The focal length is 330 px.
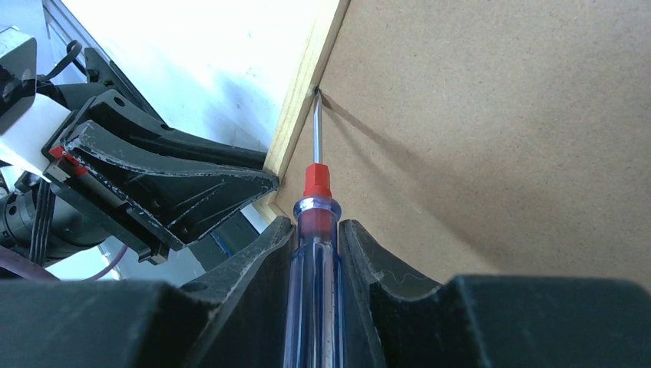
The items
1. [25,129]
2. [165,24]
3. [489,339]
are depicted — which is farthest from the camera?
[165,24]

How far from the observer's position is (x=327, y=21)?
184 mm

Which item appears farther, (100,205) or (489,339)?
(100,205)

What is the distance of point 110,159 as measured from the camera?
0.188m

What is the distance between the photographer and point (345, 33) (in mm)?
182

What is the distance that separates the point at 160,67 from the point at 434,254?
0.324m

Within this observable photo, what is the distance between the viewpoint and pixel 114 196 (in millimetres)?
206

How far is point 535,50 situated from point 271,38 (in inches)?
6.25

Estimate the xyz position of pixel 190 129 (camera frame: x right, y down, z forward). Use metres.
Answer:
(-0.134, -0.055, 0.337)

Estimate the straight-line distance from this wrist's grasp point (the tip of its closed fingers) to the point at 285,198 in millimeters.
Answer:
115

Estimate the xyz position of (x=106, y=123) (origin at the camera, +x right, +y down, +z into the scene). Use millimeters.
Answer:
(-140, -39, 213)

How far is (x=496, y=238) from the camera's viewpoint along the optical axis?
0.157 meters

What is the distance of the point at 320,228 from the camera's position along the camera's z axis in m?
0.137

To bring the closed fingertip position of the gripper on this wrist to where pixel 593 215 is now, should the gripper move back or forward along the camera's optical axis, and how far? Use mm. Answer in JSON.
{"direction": "back", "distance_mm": 21}

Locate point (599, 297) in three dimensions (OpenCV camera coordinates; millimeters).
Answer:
(28, 11, 33)

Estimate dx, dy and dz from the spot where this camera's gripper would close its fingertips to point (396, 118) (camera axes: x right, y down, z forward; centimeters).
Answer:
(4.2, -5.3, 2.6)

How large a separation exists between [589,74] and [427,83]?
6.2 centimetres

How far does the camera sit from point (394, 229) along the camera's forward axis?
0.647 ft

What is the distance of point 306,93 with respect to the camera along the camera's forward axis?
21.0 cm

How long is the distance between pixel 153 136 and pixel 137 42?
0.205 m

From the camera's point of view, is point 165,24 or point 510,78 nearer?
point 510,78

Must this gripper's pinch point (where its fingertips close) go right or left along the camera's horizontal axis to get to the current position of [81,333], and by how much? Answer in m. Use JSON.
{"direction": "left", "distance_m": 0.019}

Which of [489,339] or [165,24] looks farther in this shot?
[165,24]

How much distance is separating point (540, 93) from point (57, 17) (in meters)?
0.669

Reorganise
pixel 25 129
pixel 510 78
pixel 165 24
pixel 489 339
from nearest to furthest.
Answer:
1. pixel 489 339
2. pixel 510 78
3. pixel 25 129
4. pixel 165 24

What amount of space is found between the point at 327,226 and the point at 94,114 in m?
0.174

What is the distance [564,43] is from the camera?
120 mm
